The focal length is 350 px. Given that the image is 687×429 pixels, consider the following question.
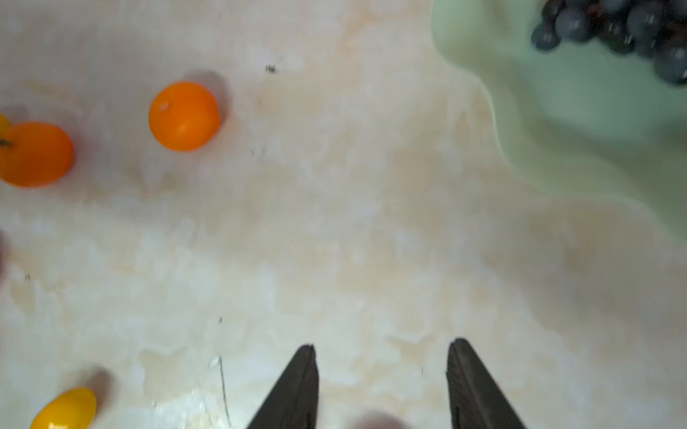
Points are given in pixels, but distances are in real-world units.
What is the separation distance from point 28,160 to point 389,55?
9.55 inches

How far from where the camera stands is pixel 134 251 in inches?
9.90

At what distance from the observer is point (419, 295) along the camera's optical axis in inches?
8.29

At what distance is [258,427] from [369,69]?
8.24 inches

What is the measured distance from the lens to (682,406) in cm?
17.7

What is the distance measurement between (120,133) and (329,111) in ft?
0.501

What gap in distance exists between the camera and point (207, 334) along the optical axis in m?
0.235

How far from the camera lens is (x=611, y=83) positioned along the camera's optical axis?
0.639ft

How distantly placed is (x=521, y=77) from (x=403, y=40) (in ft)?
0.274

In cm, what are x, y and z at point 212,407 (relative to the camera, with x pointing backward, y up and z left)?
(-22.9, -10.1, 7.3)

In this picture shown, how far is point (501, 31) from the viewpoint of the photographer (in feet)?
0.671

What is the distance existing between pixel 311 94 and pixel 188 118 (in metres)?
0.078

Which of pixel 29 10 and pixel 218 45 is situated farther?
pixel 29 10

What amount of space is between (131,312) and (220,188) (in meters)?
0.088

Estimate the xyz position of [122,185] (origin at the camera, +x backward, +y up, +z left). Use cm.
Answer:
(-26.0, 2.1, 15.0)

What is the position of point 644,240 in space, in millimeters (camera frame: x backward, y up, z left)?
(-187, -14, -173)

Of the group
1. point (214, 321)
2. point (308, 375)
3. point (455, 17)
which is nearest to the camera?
point (308, 375)

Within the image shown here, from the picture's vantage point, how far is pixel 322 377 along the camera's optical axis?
21.7 centimetres

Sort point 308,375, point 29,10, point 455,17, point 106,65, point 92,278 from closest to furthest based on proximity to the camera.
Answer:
point 308,375 → point 455,17 → point 92,278 → point 106,65 → point 29,10

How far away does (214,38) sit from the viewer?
0.261m

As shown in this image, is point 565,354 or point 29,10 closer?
point 565,354

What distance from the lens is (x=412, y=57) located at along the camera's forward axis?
0.228 meters

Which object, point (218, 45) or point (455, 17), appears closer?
point (455, 17)
